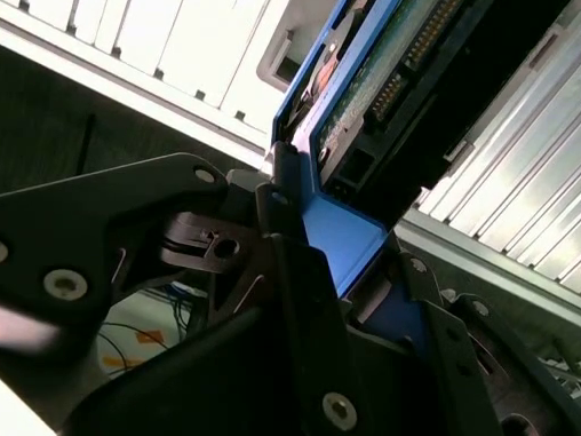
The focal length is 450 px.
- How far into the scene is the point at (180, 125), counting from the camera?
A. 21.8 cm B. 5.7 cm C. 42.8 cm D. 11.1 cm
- C
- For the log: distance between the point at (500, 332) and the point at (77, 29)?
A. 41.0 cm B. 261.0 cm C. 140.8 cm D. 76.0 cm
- A
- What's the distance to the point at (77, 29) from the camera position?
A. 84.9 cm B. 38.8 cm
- B
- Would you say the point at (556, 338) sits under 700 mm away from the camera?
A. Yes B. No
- B
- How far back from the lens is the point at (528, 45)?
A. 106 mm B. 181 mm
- A
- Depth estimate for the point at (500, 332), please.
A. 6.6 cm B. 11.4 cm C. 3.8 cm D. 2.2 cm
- B
